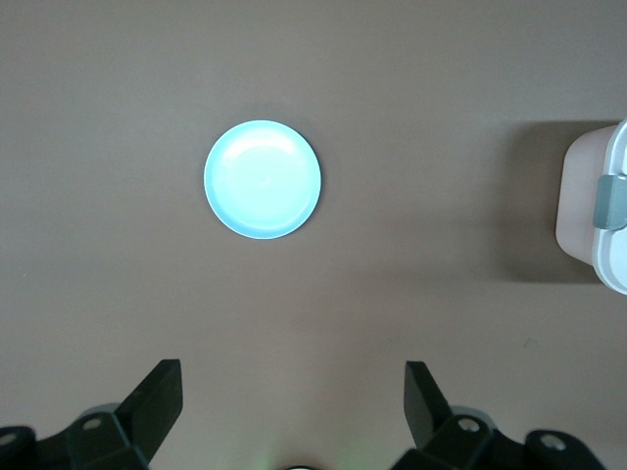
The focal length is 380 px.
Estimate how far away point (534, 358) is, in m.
0.651
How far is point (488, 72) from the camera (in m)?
0.572
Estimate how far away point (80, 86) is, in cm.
60.3
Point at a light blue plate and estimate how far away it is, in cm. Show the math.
Pixel: (262, 168)
Endpoints: (220, 137), (304, 221)
Apparent size = sqrt((304 - 220)**2 + (221 - 137)**2) = 119 px
Real size ~ 18.6 cm
Depth = focal length * real size / apparent size = 380 * 18.6 / 119 = 59.4 cm
